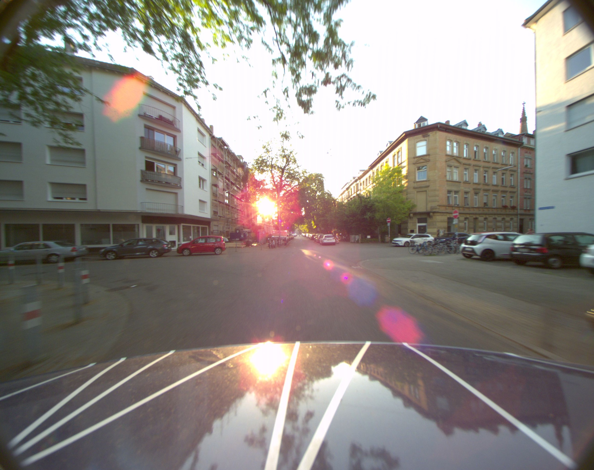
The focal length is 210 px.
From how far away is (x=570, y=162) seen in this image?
11.9 meters

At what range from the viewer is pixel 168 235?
784 inches

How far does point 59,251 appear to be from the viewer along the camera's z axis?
43.3 feet

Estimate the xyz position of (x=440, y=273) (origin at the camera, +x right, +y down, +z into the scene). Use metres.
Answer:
(5.77, 1.47, 8.47)

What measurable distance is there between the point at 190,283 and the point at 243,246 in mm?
16783

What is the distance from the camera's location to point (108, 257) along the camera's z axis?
14097 mm

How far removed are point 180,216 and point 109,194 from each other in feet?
17.2

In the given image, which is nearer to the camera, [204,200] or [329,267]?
[329,267]

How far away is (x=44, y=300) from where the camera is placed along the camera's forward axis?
5.82 m

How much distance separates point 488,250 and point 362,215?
1884 centimetres

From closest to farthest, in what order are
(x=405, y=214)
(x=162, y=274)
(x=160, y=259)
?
1. (x=162, y=274)
2. (x=160, y=259)
3. (x=405, y=214)

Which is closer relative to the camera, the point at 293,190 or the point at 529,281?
the point at 529,281

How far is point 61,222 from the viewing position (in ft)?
52.6

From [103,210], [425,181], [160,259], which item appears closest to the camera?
[160,259]

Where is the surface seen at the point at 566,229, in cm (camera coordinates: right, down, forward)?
(1538, -43, 1196)

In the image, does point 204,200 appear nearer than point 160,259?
No

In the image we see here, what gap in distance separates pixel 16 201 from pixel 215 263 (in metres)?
16.6

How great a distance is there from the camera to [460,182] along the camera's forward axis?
93.2 ft

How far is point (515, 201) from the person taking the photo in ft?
108

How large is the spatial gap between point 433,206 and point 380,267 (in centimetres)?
2246

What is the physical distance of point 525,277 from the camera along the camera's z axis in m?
7.30

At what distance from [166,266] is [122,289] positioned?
4789 mm

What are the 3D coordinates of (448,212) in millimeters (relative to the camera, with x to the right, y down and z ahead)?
(19987, -3230, 27709)
